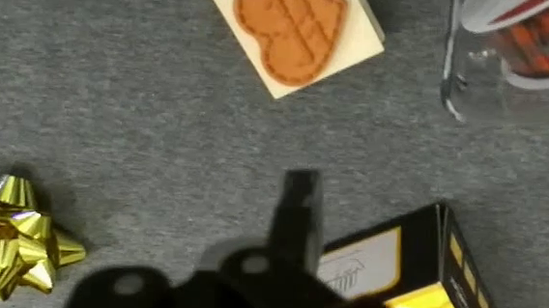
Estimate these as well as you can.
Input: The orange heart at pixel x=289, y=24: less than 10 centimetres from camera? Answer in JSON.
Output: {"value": false}
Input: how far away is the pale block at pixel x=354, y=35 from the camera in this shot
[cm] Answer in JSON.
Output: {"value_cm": 27.6}
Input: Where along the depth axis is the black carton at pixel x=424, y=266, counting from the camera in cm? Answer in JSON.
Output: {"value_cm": 28.5}
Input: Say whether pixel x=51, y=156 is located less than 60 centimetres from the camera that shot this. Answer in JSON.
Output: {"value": true}
